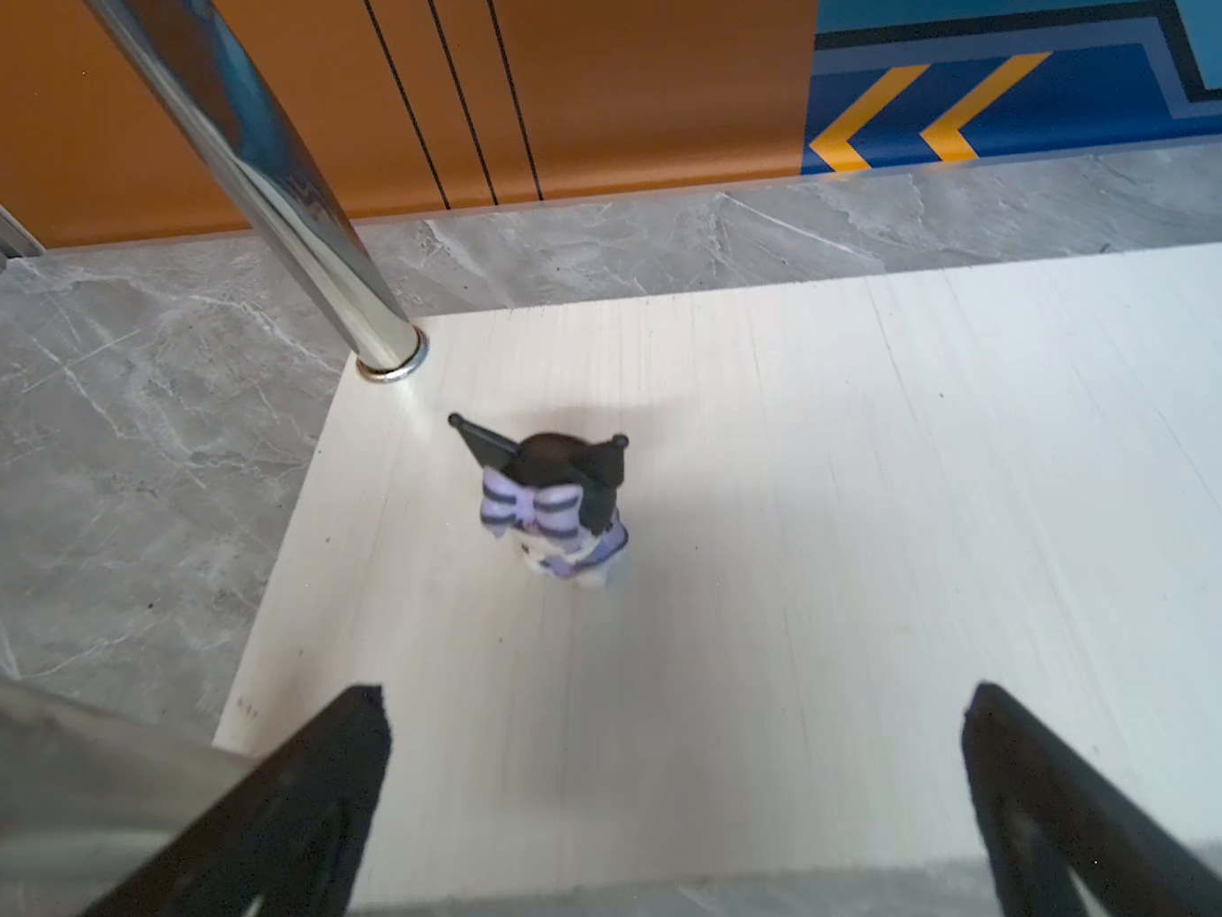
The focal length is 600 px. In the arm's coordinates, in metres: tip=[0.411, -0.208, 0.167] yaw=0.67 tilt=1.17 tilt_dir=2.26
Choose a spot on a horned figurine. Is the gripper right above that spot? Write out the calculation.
Horned figurine: pixel (554, 501)
Going straight down, the gripper lands at: (689, 799)
Offset right in the image: about -0.034 m
Offset up in the image: about 0.057 m
Image right, in the arm's axes = (cos(yaw), sin(yaw)) = (cos(0.67), sin(0.67)) = (0.784, 0.621)
Image up, in the arm's axes = (-sin(yaw), cos(yaw)) = (-0.621, 0.784)
Move = offset right * image right + offset up * image up = -0.034 * (0.784, 0.621) + 0.057 * (-0.621, 0.784) = (-0.062, 0.024) m
New position = tip + move = (0.411, -0.208) + (-0.062, 0.024) = (0.349, -0.184) m
Length of the move = sqrt((-0.062)^2 + 0.024^2) = 0.066 m
Lined up (within 0.02 m)? 0.066 >= 0.02, so no
